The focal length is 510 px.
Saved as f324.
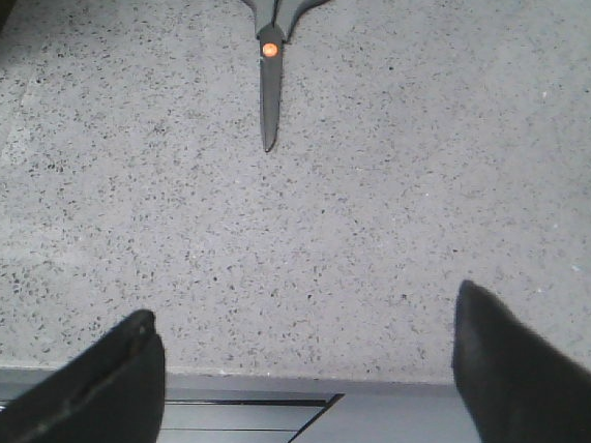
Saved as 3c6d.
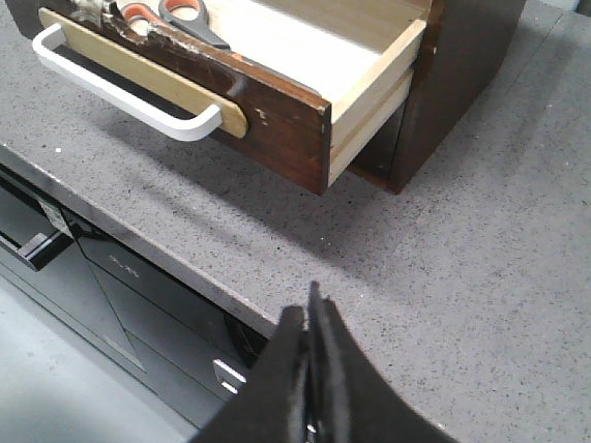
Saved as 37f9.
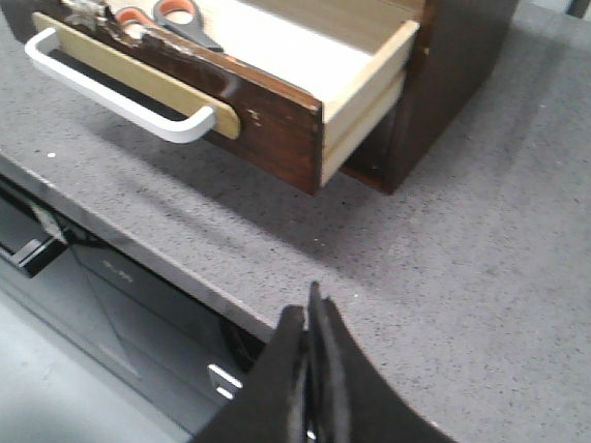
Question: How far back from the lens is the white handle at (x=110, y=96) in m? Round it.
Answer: ~0.34 m

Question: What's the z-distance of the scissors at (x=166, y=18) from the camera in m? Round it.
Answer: ~0.44 m

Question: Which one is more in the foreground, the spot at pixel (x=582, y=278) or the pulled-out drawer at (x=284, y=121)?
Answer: The pulled-out drawer at (x=284, y=121)

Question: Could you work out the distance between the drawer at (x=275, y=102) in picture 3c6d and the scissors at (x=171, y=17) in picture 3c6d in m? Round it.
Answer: ~0.19 m

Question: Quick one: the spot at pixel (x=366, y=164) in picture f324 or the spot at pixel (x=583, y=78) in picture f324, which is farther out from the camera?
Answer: The spot at pixel (x=583, y=78) in picture f324

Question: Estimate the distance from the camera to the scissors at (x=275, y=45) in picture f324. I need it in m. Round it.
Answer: ~0.35 m

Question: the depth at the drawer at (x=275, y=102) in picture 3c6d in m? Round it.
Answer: ~0.30 m

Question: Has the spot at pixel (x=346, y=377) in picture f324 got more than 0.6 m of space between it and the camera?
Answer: No

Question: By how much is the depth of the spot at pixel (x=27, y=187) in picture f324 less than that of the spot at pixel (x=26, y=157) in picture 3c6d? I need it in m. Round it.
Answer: 0.22 m

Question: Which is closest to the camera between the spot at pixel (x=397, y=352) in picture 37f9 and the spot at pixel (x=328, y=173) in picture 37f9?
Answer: The spot at pixel (x=328, y=173) in picture 37f9

